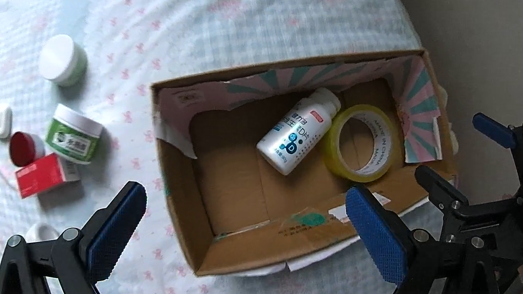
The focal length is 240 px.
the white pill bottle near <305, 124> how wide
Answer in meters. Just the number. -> 0.047
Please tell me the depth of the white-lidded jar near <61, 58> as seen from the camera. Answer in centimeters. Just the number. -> 24.4
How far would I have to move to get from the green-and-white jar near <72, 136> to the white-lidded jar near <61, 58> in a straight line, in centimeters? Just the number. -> 12.0
